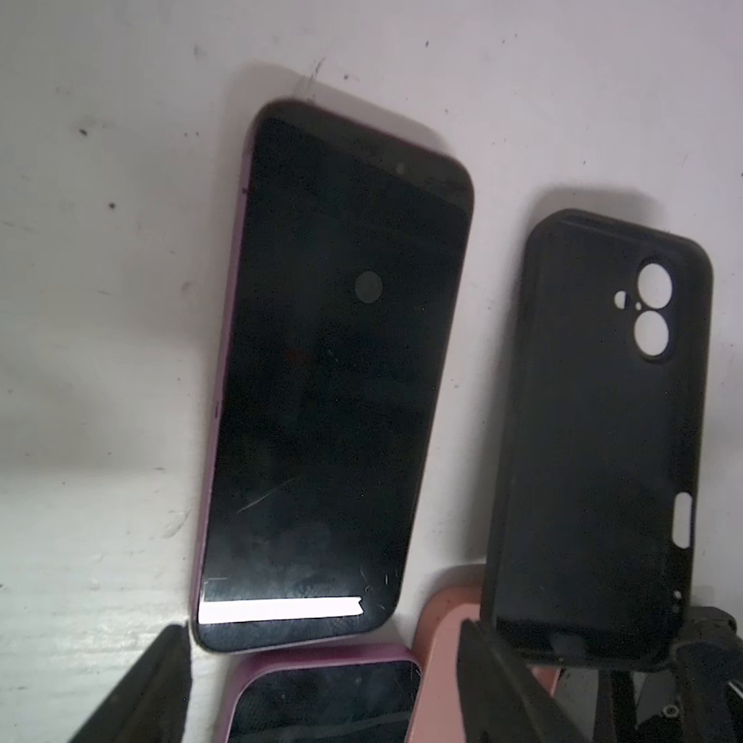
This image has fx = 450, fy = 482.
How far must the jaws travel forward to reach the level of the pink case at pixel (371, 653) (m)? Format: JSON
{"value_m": 0.042}
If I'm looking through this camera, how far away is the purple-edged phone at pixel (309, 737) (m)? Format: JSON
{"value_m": 0.152}
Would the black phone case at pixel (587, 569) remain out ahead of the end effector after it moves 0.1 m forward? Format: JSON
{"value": false}
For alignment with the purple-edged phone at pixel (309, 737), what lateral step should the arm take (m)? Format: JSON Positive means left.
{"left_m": 0.006}
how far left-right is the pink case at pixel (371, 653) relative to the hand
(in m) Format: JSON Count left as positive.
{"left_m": -0.016}
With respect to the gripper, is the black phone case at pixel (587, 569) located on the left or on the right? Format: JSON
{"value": "right"}
